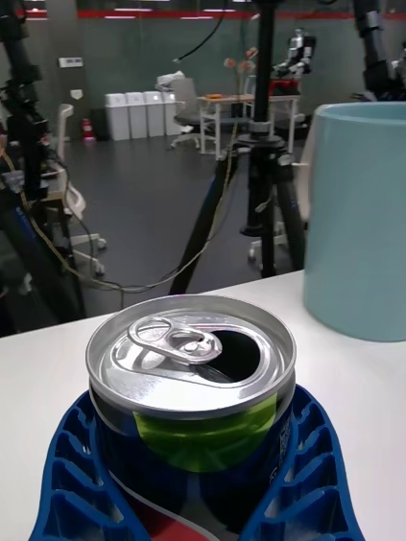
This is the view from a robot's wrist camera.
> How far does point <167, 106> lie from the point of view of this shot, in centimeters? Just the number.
613.9
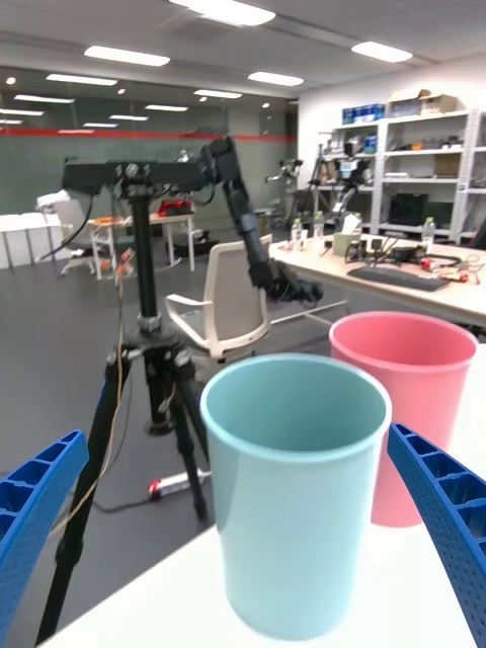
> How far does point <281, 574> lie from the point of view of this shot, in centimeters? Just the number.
32.9
